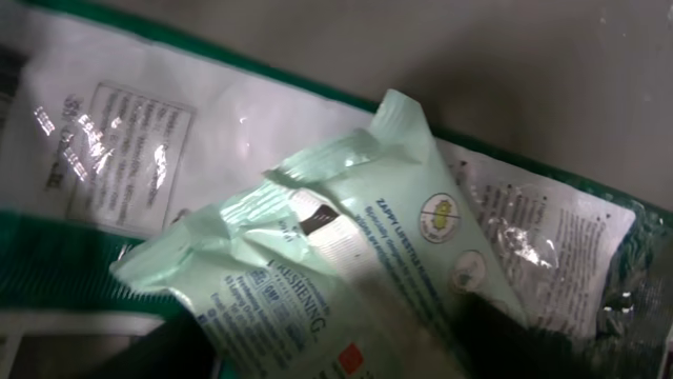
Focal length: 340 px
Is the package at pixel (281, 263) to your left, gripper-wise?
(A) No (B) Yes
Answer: B
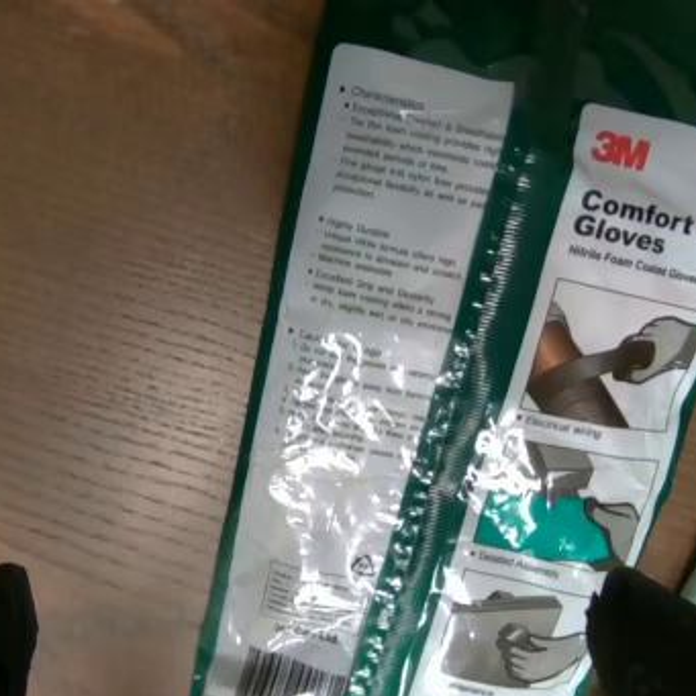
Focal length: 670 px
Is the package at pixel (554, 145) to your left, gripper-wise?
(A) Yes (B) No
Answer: B
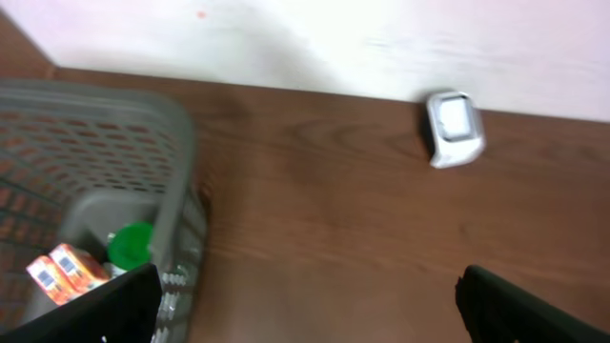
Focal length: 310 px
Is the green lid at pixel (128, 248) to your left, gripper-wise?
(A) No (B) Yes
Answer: B
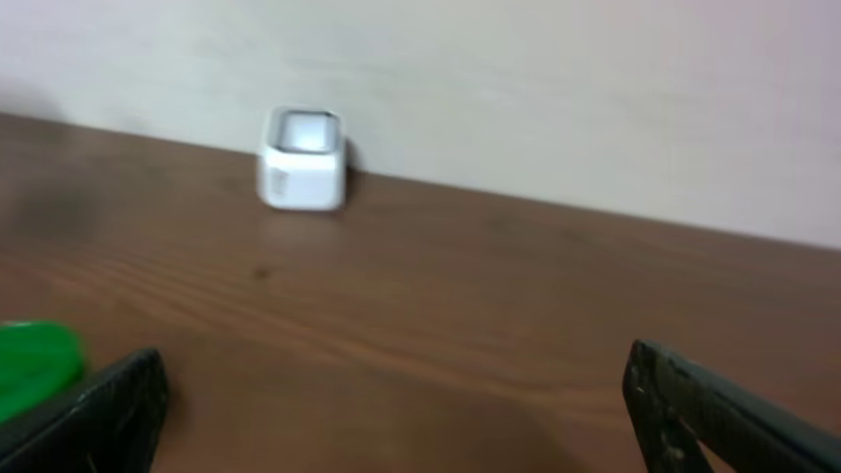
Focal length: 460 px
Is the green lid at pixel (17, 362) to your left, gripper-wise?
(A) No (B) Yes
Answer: B
